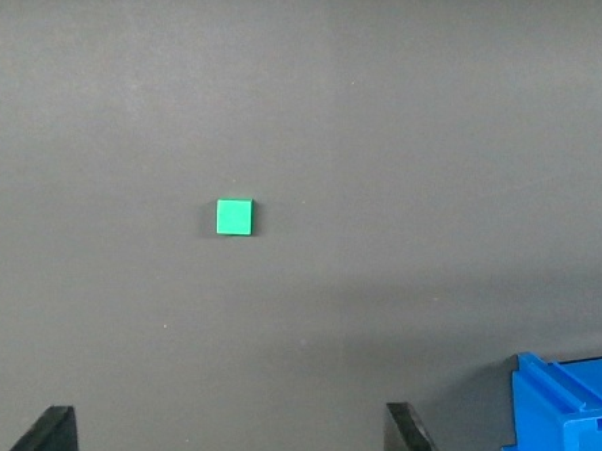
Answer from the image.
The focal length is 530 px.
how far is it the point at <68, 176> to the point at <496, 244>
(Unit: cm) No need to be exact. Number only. 48
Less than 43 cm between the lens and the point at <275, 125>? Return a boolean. False
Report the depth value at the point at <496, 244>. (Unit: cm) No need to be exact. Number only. 60
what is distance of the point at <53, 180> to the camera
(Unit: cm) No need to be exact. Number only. 56
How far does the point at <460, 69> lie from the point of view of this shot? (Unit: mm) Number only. 570
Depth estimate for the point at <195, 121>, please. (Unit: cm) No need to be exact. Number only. 56
